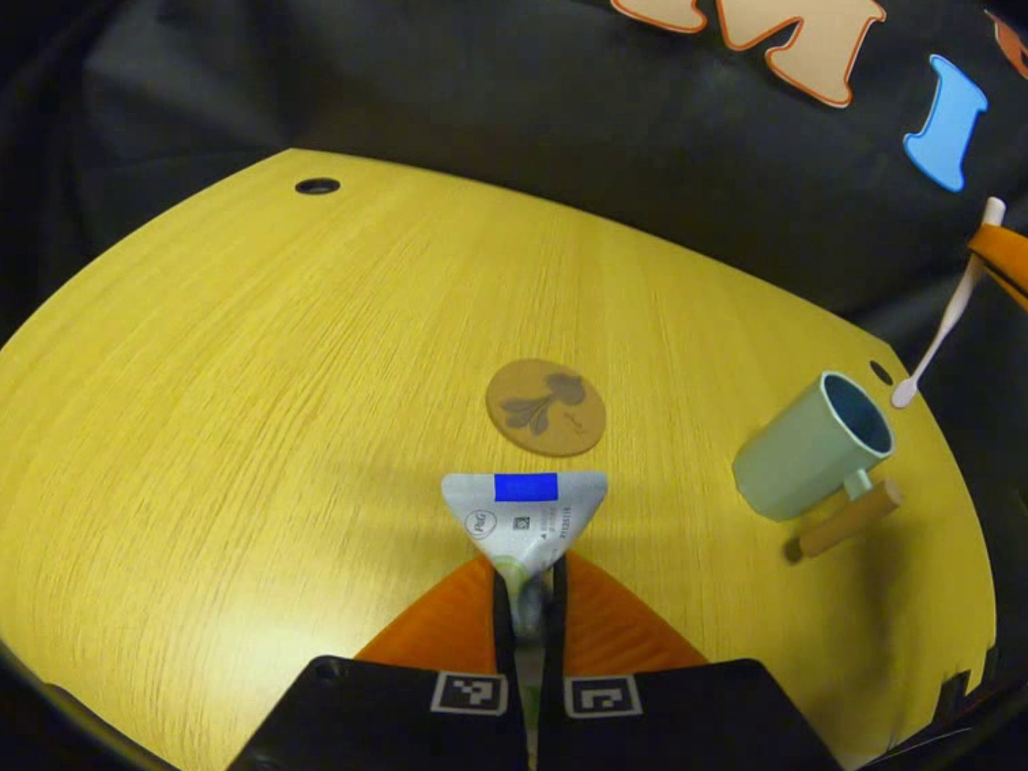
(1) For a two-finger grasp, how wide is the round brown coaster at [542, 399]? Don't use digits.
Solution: Eight centimetres.
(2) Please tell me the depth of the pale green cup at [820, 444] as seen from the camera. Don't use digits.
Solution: Twenty-one centimetres.
